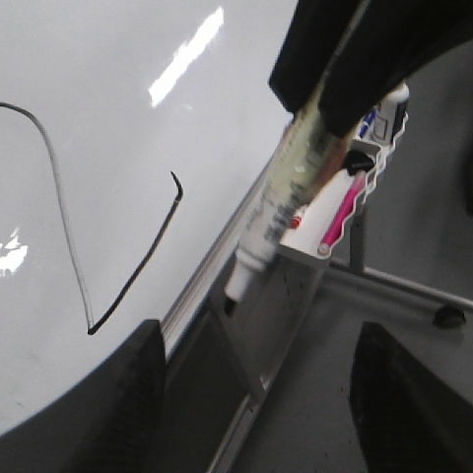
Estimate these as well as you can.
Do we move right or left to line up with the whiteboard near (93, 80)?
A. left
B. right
A.
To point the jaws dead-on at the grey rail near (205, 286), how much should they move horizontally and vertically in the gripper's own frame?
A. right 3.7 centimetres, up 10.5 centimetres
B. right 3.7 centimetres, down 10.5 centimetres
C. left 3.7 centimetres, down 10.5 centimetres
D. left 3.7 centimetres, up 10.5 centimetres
C.
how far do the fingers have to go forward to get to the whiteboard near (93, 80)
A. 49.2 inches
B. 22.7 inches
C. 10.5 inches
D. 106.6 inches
C.
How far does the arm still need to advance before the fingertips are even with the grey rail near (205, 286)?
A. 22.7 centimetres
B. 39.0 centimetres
A.
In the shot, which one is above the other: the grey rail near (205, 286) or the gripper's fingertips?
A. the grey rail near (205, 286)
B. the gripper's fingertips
A.
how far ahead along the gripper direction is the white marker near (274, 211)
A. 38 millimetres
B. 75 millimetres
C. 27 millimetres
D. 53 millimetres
B.
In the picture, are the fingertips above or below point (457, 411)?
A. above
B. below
A.
